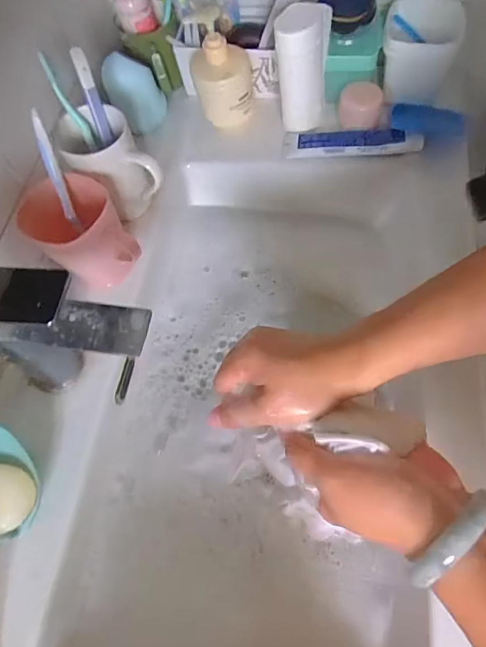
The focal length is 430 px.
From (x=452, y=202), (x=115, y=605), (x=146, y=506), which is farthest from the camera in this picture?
(x=452, y=202)

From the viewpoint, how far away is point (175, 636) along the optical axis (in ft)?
1.333

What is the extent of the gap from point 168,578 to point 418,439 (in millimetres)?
288

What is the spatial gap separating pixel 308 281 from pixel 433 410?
225 mm

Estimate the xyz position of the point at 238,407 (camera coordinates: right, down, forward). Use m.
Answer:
(-0.002, 0.059, 0.308)

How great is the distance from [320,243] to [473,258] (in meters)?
0.308

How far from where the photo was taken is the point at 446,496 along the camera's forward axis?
0.810 ft

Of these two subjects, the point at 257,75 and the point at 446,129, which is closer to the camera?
the point at 446,129

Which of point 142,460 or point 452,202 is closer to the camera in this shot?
point 142,460

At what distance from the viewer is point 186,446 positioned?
19.42 inches

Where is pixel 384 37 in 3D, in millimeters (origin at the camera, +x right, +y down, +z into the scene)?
(174, -351, 491)

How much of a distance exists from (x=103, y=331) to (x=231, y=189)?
33.9 centimetres

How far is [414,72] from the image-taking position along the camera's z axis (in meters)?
0.528

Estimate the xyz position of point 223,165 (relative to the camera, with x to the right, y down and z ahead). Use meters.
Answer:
(-0.024, -0.218, 0.580)

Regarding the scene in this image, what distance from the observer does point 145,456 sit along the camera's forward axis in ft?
1.616

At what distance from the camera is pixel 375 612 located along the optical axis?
398mm

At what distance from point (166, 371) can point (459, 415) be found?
1.101 ft

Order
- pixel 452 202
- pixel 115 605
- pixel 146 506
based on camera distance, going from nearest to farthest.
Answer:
pixel 115 605 → pixel 146 506 → pixel 452 202

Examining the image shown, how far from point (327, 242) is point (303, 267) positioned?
0.175 feet

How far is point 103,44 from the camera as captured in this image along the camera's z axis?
627 mm

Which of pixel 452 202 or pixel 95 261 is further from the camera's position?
pixel 452 202

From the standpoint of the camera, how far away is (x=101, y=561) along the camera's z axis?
1.442 feet

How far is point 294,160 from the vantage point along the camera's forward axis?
21.87 inches
